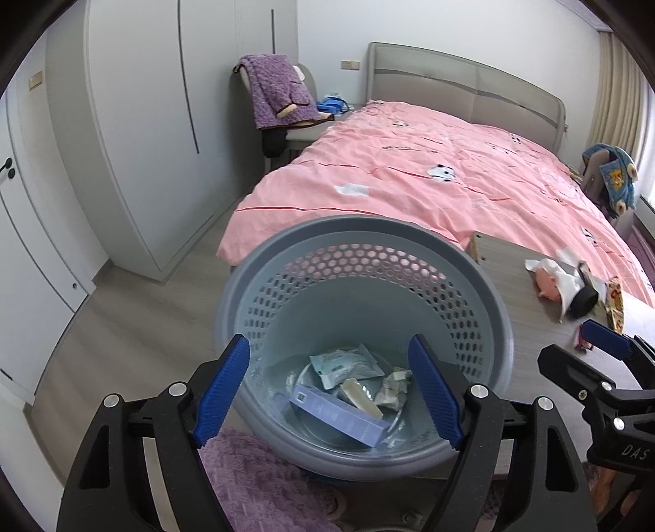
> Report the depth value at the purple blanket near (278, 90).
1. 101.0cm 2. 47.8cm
1
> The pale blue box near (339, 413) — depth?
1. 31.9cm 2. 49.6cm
1
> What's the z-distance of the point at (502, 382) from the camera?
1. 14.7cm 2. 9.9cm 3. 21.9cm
1
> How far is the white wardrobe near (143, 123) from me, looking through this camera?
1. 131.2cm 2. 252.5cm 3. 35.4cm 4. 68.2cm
4
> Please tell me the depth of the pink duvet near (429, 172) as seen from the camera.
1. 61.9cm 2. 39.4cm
1
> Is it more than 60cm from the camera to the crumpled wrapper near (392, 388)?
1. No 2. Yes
1
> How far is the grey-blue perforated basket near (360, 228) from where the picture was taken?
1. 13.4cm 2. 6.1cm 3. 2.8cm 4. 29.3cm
4
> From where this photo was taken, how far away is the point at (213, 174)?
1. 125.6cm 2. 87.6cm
1
